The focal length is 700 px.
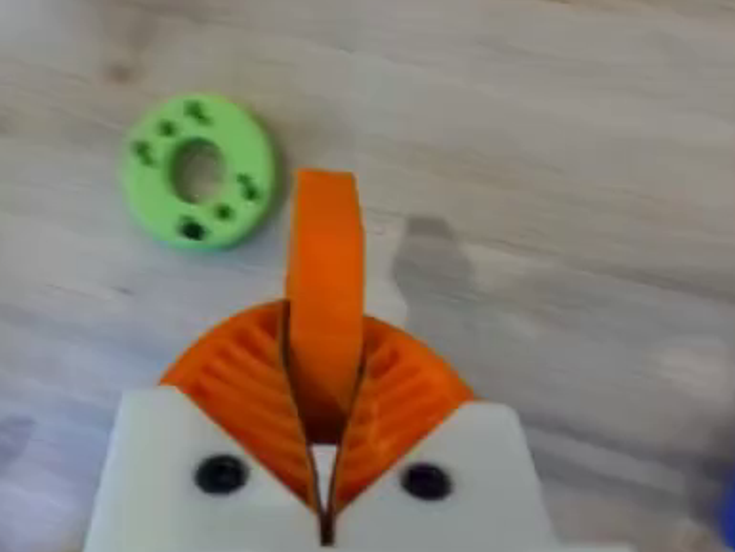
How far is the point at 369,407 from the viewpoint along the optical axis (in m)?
0.13

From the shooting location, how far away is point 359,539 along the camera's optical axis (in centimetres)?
9.9

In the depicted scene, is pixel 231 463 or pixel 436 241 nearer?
pixel 231 463

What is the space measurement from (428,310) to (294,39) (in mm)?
174

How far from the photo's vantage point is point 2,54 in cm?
41.9

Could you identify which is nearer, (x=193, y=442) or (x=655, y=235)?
(x=193, y=442)

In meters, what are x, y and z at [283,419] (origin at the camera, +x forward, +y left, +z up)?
(0.126, 0.015, -0.026)

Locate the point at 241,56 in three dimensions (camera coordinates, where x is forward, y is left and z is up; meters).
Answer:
(0.406, 0.074, 0.129)

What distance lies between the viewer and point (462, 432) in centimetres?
12.5

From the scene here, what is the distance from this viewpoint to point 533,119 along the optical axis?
1.280 ft

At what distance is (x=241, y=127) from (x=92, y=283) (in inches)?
5.25

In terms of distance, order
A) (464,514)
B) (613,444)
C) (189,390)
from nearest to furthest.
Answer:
(464,514) → (189,390) → (613,444)

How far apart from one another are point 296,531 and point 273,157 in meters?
0.32

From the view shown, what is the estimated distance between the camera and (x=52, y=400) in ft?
1.36

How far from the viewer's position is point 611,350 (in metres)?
0.38

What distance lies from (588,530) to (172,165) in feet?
1.00

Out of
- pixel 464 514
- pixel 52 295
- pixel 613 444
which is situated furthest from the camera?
pixel 52 295

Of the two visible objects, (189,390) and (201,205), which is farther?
(201,205)

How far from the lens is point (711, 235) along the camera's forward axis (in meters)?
0.38

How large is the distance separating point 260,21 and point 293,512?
35.7cm

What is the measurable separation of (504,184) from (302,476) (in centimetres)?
30.1

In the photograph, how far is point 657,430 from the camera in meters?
0.38

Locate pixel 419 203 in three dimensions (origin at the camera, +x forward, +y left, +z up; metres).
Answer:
(0.395, -0.028, 0.041)
